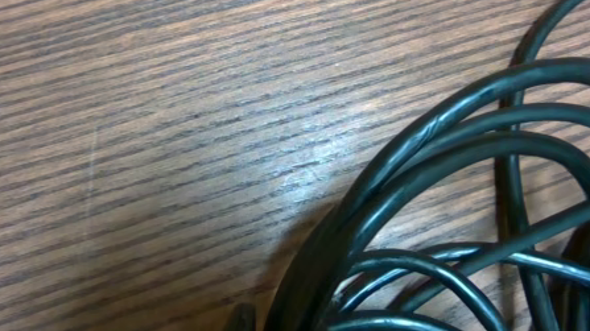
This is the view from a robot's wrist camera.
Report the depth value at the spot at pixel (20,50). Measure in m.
0.118 meters

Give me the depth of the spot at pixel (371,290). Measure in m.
0.104 meters

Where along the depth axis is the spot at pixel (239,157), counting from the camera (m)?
0.117 meters

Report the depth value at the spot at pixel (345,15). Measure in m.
0.131 meters

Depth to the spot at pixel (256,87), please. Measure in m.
0.123 meters

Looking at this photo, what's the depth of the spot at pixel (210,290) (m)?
0.109 meters

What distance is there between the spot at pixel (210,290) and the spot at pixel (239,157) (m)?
0.036 meters

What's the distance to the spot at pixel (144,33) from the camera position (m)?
0.123 meters

